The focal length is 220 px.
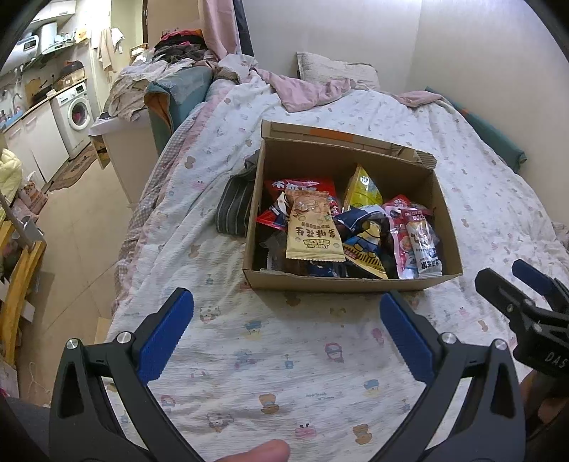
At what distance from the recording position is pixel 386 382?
0.646 ft

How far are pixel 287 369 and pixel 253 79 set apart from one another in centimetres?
86.2

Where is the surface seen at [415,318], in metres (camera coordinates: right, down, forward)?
(0.055, 0.039, 0.076)

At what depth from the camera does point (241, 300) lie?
26.6cm

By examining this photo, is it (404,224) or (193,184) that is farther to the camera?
(193,184)

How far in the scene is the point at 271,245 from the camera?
0.234 metres

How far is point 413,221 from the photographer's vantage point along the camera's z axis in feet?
0.842

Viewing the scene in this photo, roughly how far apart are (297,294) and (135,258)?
26.8 cm

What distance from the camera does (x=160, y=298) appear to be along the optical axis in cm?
25.5

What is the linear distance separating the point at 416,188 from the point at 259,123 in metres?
0.449

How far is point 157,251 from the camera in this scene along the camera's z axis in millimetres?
308

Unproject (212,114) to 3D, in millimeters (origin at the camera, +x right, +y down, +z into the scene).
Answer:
(-174, -268, 446)

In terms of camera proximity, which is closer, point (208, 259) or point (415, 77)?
point (208, 259)

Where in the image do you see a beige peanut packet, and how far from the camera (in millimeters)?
(313, 231), 230 millimeters

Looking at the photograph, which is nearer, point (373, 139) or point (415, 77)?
point (373, 139)

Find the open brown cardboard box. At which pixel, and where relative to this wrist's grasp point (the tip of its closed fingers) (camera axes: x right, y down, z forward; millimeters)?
(349, 284), offset (70, 28, 99)

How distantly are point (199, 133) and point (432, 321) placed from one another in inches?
21.92

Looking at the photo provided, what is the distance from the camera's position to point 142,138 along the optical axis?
1.953ft

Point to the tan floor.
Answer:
(71,231)

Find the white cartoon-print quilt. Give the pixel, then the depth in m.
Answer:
[285,355], 0.221 m

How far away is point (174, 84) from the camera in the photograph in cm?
36.9
